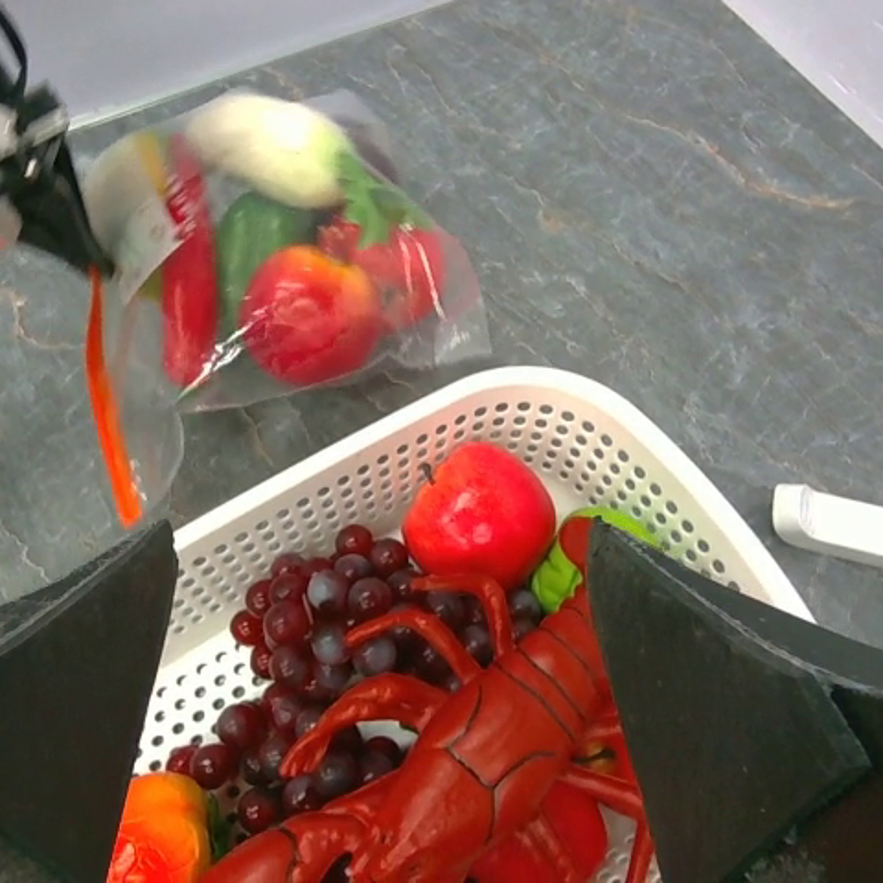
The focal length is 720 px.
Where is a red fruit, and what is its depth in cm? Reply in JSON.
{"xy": [484, 514], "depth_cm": 34.6}
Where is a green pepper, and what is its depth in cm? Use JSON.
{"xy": [558, 578], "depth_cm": 35.1}
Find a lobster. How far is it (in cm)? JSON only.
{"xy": [504, 736], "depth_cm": 26.6}
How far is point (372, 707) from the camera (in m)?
0.293
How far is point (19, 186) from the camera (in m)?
0.292
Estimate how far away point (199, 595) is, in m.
0.370
